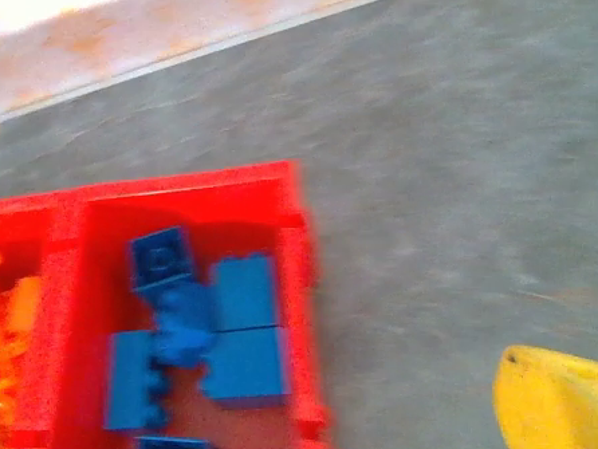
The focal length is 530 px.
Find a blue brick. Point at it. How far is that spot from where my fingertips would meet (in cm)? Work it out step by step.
Where the fingertips would meet: at (231, 372), depth: about 9.3 cm
Blue brick: at (246, 359), depth: about 25.7 cm
Ahead = object depth - fingertip depth = 25.7 - 9.3 = 16.4 cm
Right of the fingertips: about 0.8 cm
Down from the fingertips: about 5.6 cm
Distance = sqrt(ahead^2 + right^2 + down^2) = sqrt(16.4^2 + 0.8^2 + 5.6^2) = 17.3 cm
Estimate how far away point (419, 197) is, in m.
0.320
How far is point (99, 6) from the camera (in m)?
0.415
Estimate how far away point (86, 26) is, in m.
0.427
